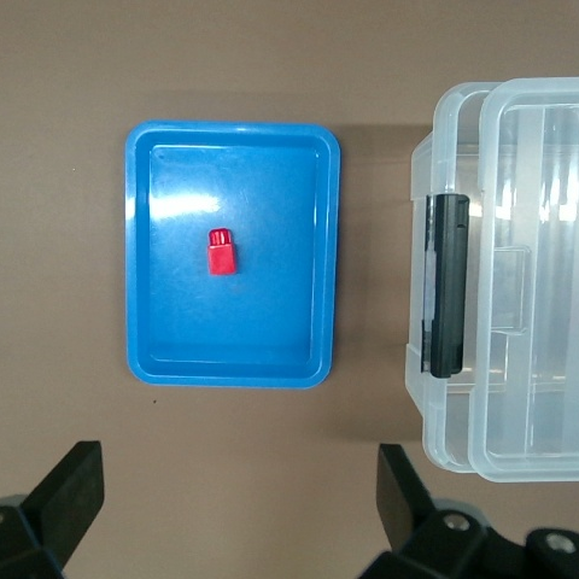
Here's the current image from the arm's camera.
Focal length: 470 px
At what distance from the camera does the blue tray near (253, 326) appear? Answer: 626 mm.
Not the length, the width: how wide is the blue tray near (253, 326)? Answer: 262 mm.
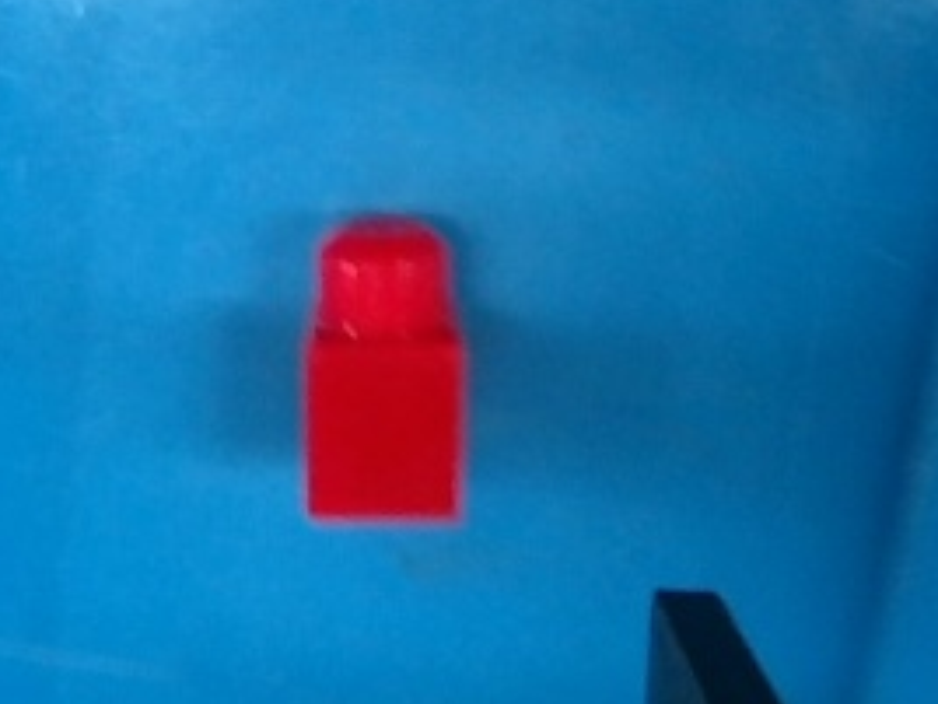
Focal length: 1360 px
At what distance from the camera does the red block near (386, 387) appear? Answer: 267 mm.
Not the length, the width: how wide is the red block near (386, 387)? Answer: 31 mm.
